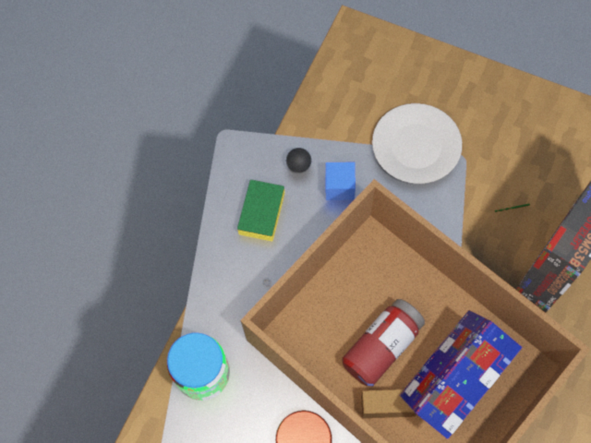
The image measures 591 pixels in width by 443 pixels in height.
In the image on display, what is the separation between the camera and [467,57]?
5.134 feet

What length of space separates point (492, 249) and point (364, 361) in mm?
301

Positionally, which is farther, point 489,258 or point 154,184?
point 154,184

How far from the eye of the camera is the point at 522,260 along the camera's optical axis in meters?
1.422

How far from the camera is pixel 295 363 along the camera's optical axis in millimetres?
1246

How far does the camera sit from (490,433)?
1.319 m

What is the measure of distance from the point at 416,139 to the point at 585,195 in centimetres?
40.9

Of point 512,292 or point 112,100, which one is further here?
point 112,100

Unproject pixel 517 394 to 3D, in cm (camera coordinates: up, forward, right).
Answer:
(-26.4, 133.9, 33.8)

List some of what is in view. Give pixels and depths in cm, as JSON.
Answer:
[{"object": "box", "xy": [384, 404], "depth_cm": 129.1}, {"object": "block", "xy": [340, 181], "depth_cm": 142.8}]

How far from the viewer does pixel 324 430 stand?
1.294m

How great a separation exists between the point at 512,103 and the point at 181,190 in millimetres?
1133

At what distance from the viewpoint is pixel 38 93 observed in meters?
2.541

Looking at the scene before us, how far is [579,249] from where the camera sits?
111.8 cm

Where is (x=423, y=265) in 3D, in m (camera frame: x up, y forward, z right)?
(-0.071, 1.419, 0.206)

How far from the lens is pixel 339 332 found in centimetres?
138.1

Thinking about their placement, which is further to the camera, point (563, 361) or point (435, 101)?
point (435, 101)

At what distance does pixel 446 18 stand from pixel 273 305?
1543mm
